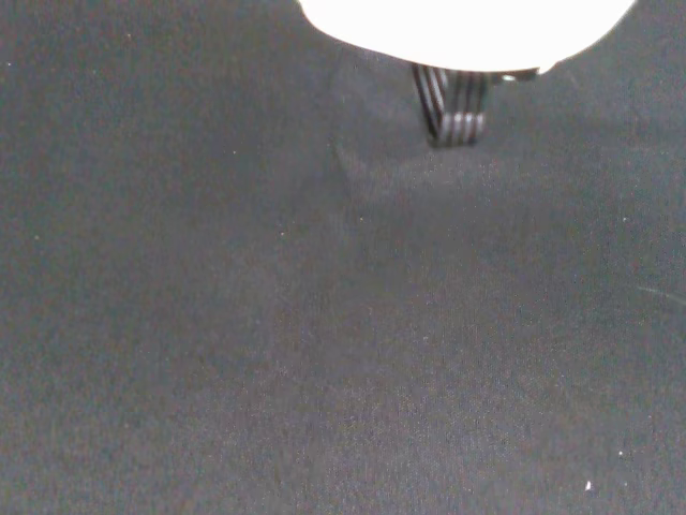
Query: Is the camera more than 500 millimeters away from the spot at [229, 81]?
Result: Nope
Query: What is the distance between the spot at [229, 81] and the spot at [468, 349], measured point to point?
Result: roughly 139 millimeters
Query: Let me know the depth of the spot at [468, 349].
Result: Close to 251 millimeters.
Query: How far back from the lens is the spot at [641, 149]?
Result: Maybe 251 millimeters.
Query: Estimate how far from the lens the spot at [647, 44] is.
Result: The spot at [647, 44] sits about 253 millimeters away.
